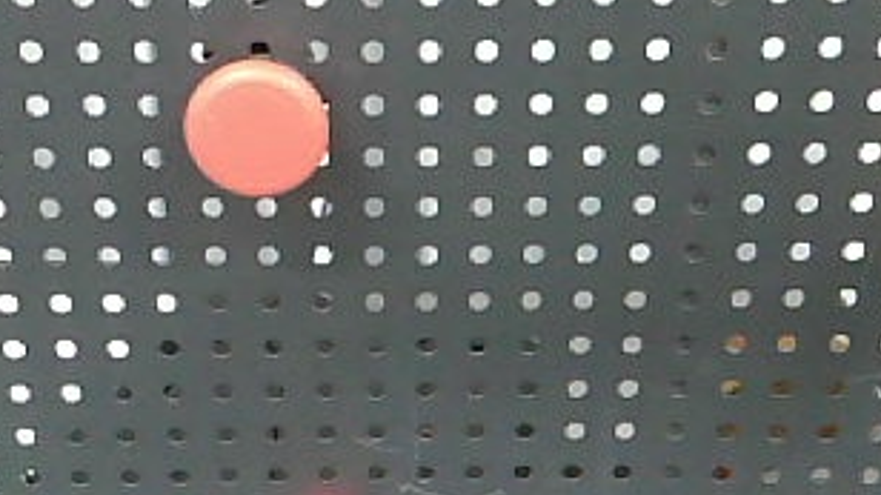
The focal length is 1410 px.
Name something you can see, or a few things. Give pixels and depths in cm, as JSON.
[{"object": "black perforated pegboard panel", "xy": [130, 258], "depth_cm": 41.7}]
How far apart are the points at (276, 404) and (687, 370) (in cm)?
12.8
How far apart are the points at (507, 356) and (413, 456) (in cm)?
4.6
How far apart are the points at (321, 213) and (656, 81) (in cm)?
10.3
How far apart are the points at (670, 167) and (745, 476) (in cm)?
11.1
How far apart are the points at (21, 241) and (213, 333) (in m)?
0.063
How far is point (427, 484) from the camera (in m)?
0.455
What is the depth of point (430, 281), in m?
0.423
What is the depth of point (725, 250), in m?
0.416
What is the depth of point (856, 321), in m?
0.431
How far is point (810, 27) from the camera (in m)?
0.388
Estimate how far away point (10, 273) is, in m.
0.419
